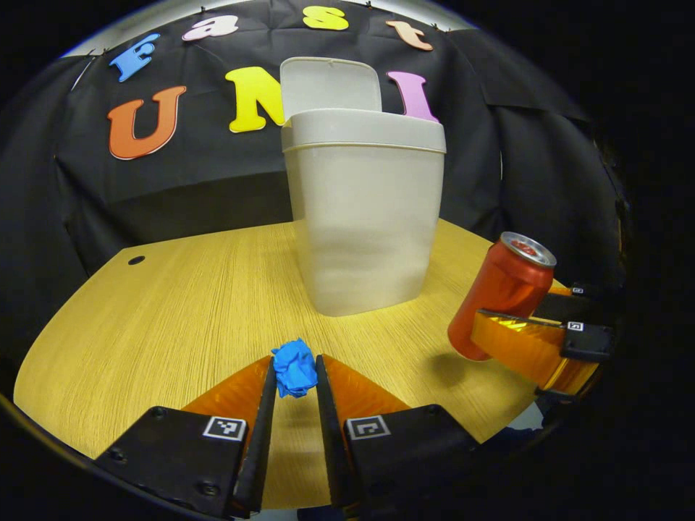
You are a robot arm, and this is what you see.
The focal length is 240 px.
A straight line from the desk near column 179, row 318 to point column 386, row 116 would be 0.375 metres long.
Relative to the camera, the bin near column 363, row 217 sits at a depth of 0.228 metres.
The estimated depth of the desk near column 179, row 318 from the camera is 0.250 metres.
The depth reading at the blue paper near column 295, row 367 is 0.123 metres.
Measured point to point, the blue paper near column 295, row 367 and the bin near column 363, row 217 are 0.167 metres apart.
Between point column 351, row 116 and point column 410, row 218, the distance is 0.135 metres.
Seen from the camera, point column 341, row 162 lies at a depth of 0.191 metres.
